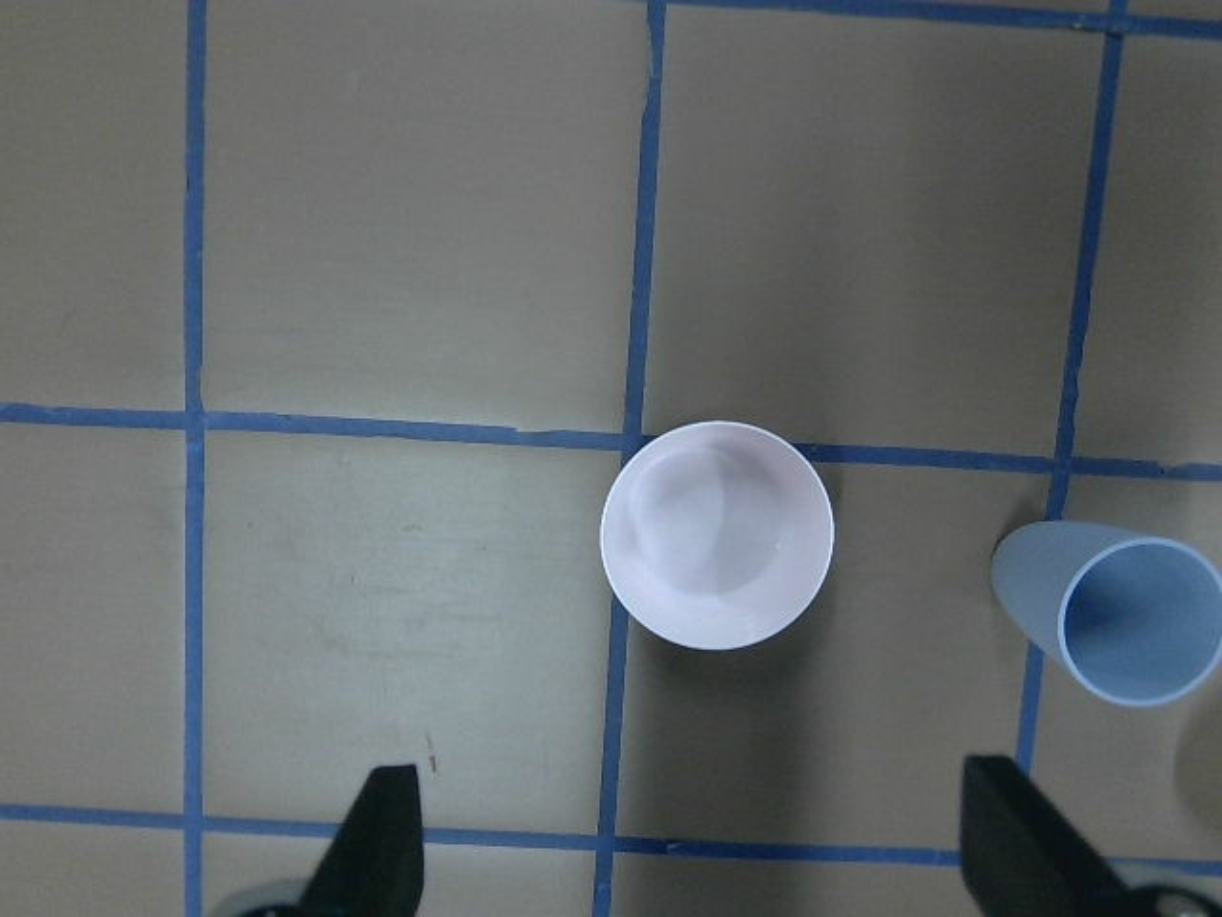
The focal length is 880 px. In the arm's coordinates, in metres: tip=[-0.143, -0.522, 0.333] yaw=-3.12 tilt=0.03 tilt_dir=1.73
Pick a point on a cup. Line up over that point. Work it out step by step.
Cup: at (1117, 602)
Where the gripper would land: (636, 483)
Error right in the picture: about 0.249 m
Error up in the picture: about -0.060 m
Picture right, in the arm's axes = (cos(yaw), sin(yaw)) = (cos(-3.12), sin(-3.12)) = (-1.000, -0.022)
Picture up, in the arm's axes = (-sin(yaw), cos(yaw)) = (0.022, -1.000)
Move = error right * picture right + error up * picture up = 0.249 * (-1.000, -0.022) + (-0.060) * (0.022, -1.000) = (-0.250, 0.055) m
Goal = tip + move = (-0.143, -0.522) + (-0.250, 0.055) = (-0.393, -0.467) m
Length of the move = sqrt((-0.250)^2 + 0.055^2) = 0.256 m
Lined up already (within 0.02 m)? 0.256 >= 0.02, so no
